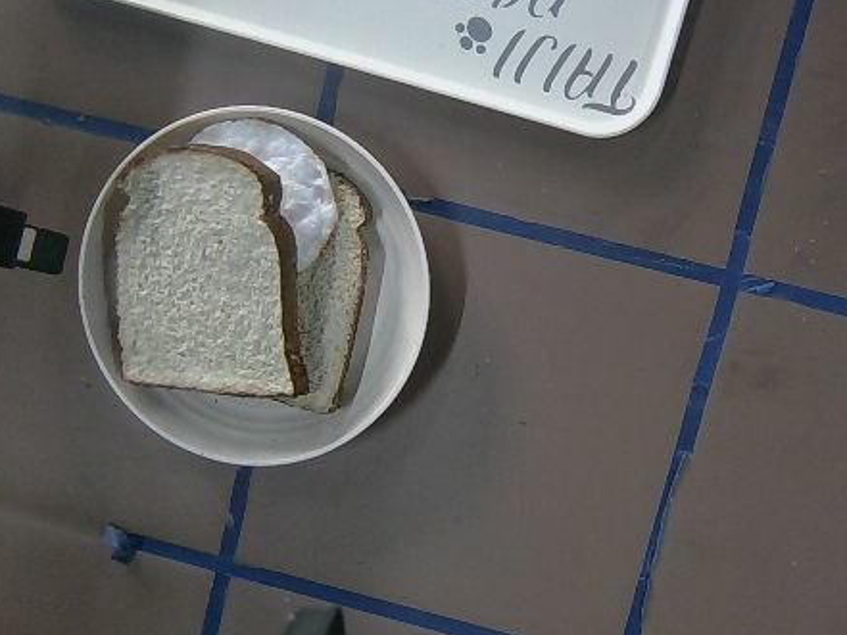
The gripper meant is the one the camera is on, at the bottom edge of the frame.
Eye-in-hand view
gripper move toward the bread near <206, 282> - left by 7.7 in, then up by 1.3 in, then forward by 12.8 in
